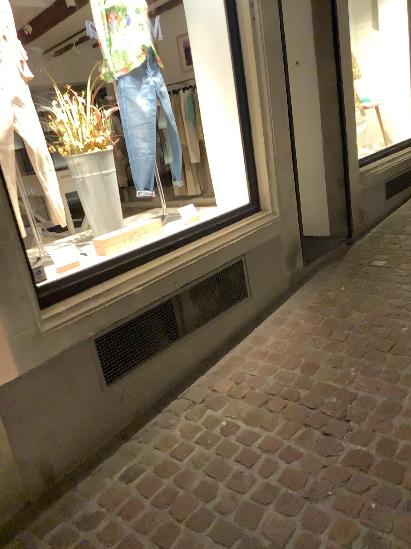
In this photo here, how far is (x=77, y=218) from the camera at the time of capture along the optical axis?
8.90ft

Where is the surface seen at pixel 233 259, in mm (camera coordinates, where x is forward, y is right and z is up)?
(2676, 170, 53)

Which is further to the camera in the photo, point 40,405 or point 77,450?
point 77,450

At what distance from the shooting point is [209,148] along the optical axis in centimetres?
317

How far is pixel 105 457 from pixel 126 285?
761 mm

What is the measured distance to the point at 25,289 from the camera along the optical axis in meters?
1.74

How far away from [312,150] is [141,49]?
168 cm

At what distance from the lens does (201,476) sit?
1.77 metres

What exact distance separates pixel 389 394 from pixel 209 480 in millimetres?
859

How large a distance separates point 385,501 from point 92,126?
226 cm

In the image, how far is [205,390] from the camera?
7.49 feet

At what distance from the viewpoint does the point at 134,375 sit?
219cm

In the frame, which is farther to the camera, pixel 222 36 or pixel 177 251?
pixel 222 36

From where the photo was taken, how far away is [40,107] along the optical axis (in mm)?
2605

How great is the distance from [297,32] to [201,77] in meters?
1.04

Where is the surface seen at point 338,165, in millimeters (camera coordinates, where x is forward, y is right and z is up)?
(3662, 1077, 831)

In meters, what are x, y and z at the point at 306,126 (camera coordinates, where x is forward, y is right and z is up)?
(3.72, 0.83, 1.16)

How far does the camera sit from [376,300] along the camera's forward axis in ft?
8.96

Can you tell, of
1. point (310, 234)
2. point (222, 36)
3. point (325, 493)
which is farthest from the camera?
point (310, 234)

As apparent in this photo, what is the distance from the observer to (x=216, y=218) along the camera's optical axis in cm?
283

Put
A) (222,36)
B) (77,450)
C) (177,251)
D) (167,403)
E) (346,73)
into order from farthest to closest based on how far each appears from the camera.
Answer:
(346,73)
(222,36)
(177,251)
(167,403)
(77,450)

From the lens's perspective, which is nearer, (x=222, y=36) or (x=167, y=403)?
(x=167, y=403)

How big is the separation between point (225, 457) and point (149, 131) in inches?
76.3
